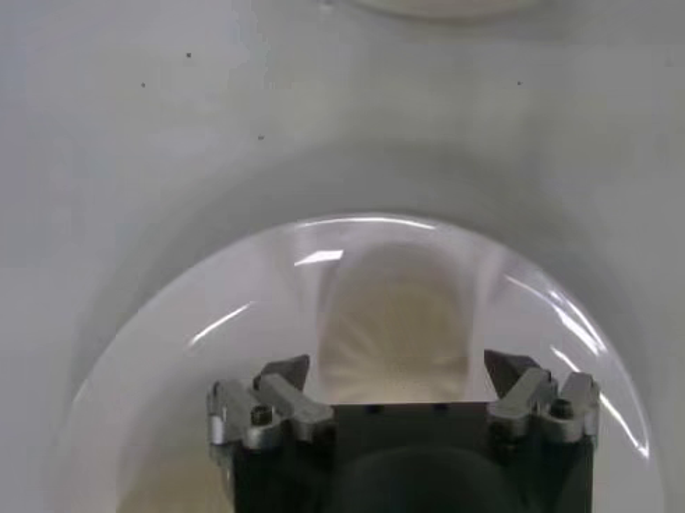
Query: How far is point <677, 254> from me, looking through this camera?
Options: 26 centimeters | 58 centimeters | 39 centimeters
Result: 26 centimeters
Query: Report the depth value at point <537, 186>.
Options: 27 centimeters | 43 centimeters
Result: 27 centimeters
Query: What's the depth of point <91, 117> in this frame?
Options: 27 centimeters | 49 centimeters
Result: 27 centimeters
Query: Need depth of point <649, 78> from the camera.
Options: 12 centimeters | 58 centimeters | 27 centimeters
Result: 27 centimeters
Query: Please report the distance between the lens and point <342, 250>.
Options: 14 centimeters | 25 centimeters
Result: 25 centimeters
Query: From where this photo was taken, how far away is point <31, 152>?
Options: 52 centimeters | 14 centimeters | 27 centimeters
Result: 27 centimeters
Query: I'd like the distance from the camera to point <282, 279>.
Options: 25 centimeters | 99 centimeters | 50 centimeters | 13 centimeters
Result: 25 centimeters
